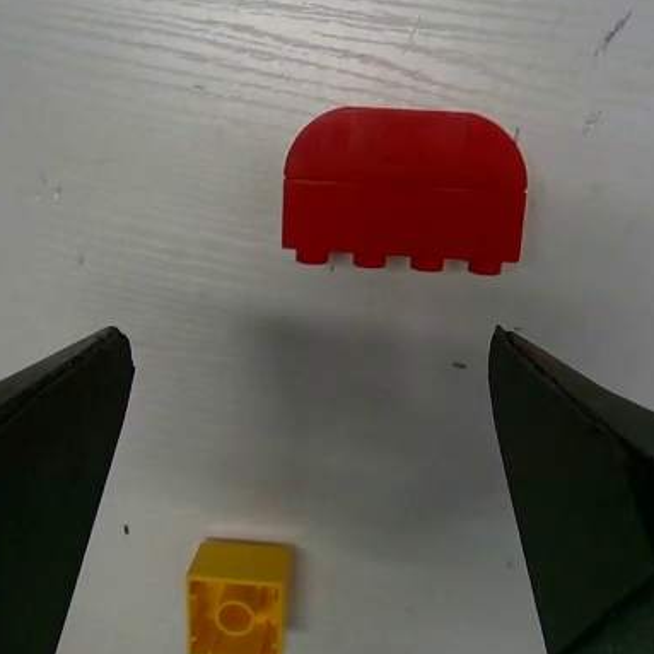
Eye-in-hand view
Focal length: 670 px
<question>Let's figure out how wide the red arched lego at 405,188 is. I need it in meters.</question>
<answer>Measured across, the red arched lego at 405,188 comes to 0.038 meters.</answer>
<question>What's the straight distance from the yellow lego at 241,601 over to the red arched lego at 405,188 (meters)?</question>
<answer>The straight-line distance between the yellow lego at 241,601 and the red arched lego at 405,188 is 0.144 meters.</answer>
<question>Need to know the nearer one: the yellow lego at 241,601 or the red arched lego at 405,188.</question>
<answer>Of the yellow lego at 241,601 and the red arched lego at 405,188, nearest the camera position is the red arched lego.</answer>
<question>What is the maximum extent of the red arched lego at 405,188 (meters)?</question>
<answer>Measured along its longest side, the red arched lego at 405,188 is about 0.064 meters.</answer>
